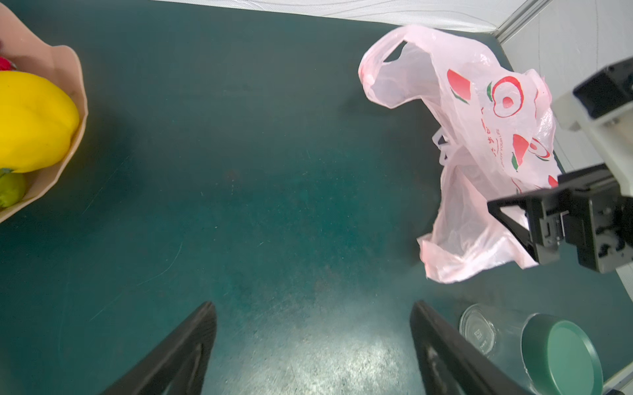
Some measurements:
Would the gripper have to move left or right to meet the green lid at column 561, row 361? right
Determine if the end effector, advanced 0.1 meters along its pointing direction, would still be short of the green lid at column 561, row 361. no
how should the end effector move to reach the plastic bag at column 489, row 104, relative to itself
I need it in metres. right 0.232 meters, up 0.054 meters, forward 0.243 meters
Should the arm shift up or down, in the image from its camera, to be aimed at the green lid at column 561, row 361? down
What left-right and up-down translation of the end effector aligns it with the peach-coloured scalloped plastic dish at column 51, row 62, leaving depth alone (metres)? left 0.290 meters, up 0.099 meters
